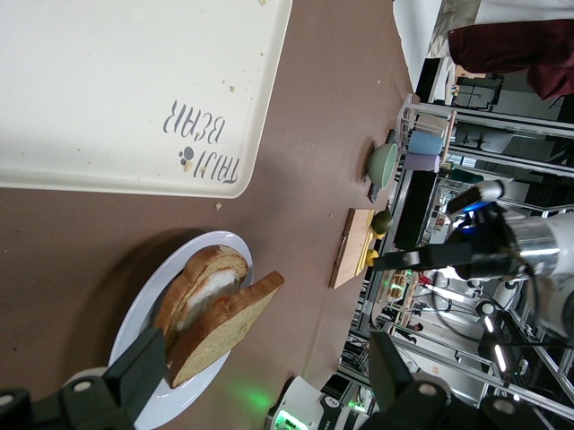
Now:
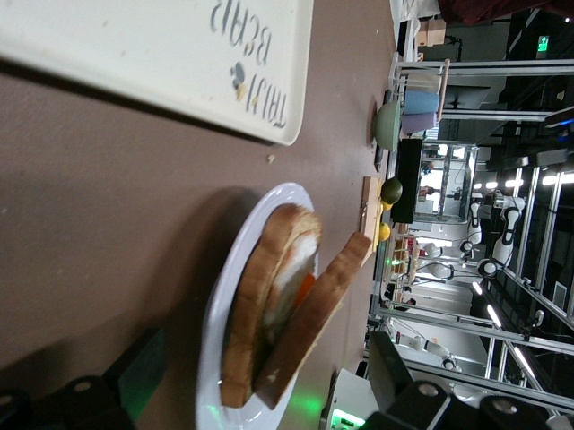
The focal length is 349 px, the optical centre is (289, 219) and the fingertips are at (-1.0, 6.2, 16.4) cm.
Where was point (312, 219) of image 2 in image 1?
[233, 259]
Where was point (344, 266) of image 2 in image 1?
[239, 299]
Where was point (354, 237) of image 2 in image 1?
[267, 277]
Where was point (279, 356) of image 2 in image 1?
[174, 353]
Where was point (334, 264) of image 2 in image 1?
[231, 297]
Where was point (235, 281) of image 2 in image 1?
[154, 297]
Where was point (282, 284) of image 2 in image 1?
[193, 304]
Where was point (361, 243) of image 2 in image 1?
[271, 281]
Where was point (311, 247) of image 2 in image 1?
[226, 280]
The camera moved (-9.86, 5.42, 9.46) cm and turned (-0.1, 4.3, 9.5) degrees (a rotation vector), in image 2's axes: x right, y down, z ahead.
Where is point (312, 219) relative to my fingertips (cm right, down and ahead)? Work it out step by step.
In image 1: (233, 259)
Lens distortion: small
Corrected for the turn = (233, 259) rotated by (0.1, -4.3, -9.5) degrees = (213, 270)
Shift in x = 213 − 312 = -99 px
Pixels from centre = 213 − 289 = -76 px
Depth = (focal length × move right − pixels from centre × move ahead) ÷ shift = (349 × (-9.86) − (-76) × 9.46) ÷ (-99) = (-3441.14 − (-718.96)) ÷ (-99) = -2722.18 ÷ (-99) = 27.5 cm
Right of the camera = (x − centre x) × depth ÷ focal length = (312 − 289) × 27.5 ÷ 349 = 1.8 cm
Down from the camera = (y − centre y) × depth ÷ focal length = (219 − 219) × 27.5 ÷ 349 = 0.0 cm
From the fingertips = (right, down, depth) − fingertips = (1.8, 0.0, 27.5) − (-1.0, 6.2, 16.4) = (2.8, -6.2, 11.1) cm
Is that point where the fingertips would close? no
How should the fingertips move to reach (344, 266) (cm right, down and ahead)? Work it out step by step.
In image 1: (239, 299)
Lens distortion: small
Corrected for the turn = (239, 299) rotated by (0.1, -4.3, -9.5) degrees = (226, 309)
Shift in x = 226 − 344 = -118 px
Pixels from centre = 226 − 289 = -63 px
Depth = (focal length × move right − pixels from centre × move ahead) ÷ shift = (349 × (-9.86) − (-63) × 9.46) ÷ (-118) = (-3441.14 − (-595.98)) ÷ (-118) = -2845.16 ÷ (-118) = 24.1 cm
Right of the camera = (x − centre x) × depth ÷ focal length = (344 − 289) × 24.1 ÷ 349 = 3.8 cm
Down from the camera = (y − centre y) × depth ÷ focal length = (266 − 219) × 24.1 ÷ 349 = 3.2 cm
From the fingertips = (right, down, depth) − fingertips = (3.8, 3.2, 24.1) − (-1.0, 6.2, 16.4) = (4.8, -3.0, 7.7) cm
Is that point where the fingertips would close? no
